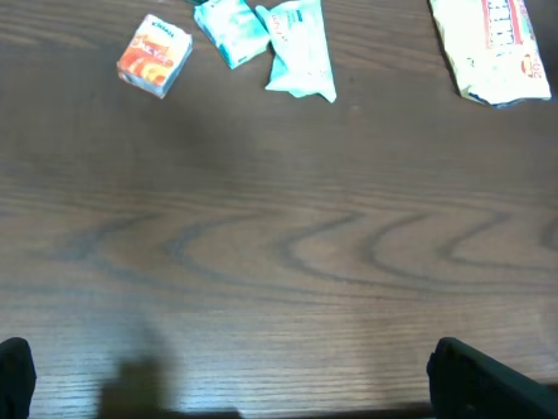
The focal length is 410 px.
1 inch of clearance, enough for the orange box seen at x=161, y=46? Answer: nope
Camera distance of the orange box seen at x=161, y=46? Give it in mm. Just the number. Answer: 421
